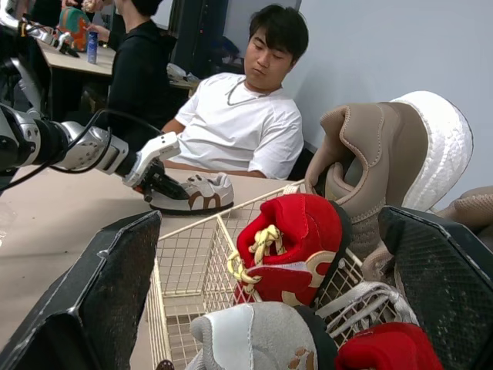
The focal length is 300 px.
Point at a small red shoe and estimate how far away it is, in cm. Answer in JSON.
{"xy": [290, 247], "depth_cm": 21.6}
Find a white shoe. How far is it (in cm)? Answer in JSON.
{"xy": [211, 193], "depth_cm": 54.6}
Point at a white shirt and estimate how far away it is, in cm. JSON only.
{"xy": [252, 135], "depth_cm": 100.0}
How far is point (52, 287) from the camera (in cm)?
6.1
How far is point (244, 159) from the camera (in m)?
1.03
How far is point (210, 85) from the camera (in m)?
1.12
